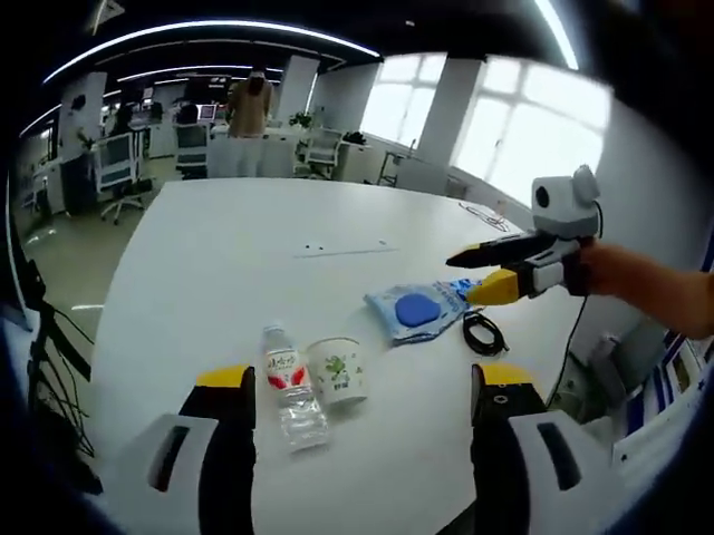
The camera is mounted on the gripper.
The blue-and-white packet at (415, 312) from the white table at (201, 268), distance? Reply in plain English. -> Just about 444 mm.
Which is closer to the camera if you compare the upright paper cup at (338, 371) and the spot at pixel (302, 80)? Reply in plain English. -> The upright paper cup at (338, 371), by the look of it.
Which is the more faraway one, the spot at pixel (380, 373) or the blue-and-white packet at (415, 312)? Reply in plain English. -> It would be the blue-and-white packet at (415, 312).
